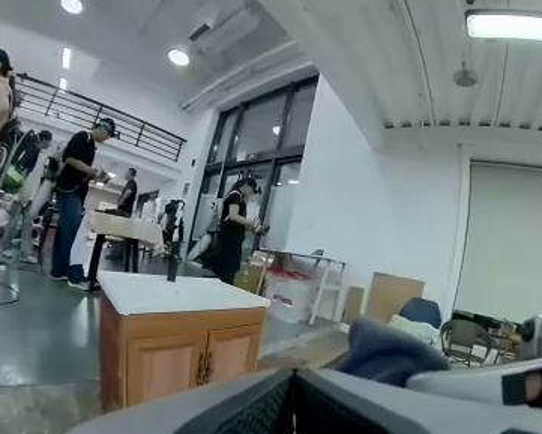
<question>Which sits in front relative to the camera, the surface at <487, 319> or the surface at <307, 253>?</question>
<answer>the surface at <487, 319></answer>
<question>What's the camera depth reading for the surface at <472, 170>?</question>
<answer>~7.3 ft</answer>
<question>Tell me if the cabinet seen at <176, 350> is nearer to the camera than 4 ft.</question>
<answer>yes</answer>
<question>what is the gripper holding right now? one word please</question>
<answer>nothing</answer>
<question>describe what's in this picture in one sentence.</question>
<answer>a tilted view of a big white room with tall windows, where several people stand around near tables and a wooden cabinet with a white top sits in front.</answer>
